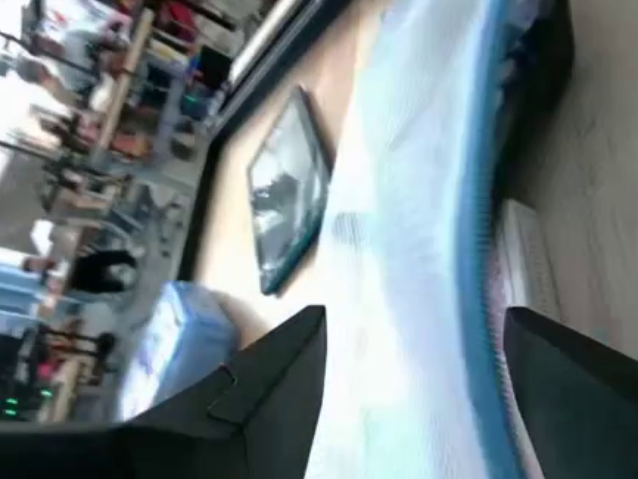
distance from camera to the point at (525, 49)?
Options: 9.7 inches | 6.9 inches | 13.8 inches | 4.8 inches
6.9 inches

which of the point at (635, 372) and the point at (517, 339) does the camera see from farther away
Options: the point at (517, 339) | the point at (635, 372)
the point at (517, 339)

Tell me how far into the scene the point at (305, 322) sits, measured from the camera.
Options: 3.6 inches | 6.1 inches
3.6 inches

